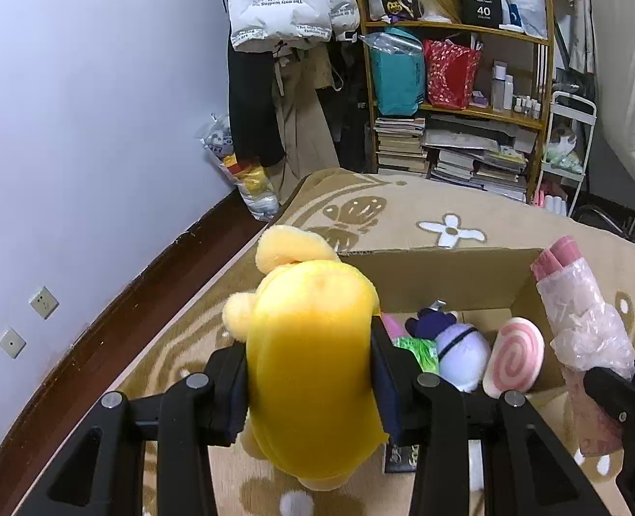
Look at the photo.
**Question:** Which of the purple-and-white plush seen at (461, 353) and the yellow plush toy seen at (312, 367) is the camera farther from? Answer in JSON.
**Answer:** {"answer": "purple-and-white plush"}

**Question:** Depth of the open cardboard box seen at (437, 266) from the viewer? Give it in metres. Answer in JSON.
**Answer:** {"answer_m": 0.270}

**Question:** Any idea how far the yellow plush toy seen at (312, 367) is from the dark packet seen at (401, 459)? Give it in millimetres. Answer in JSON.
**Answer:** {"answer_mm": 211}

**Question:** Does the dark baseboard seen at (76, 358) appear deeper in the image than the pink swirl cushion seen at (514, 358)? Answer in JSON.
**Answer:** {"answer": true}

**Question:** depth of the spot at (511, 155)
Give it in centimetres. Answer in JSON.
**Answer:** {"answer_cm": 92.3}

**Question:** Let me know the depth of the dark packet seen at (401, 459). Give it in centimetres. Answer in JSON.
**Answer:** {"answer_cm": 21.5}

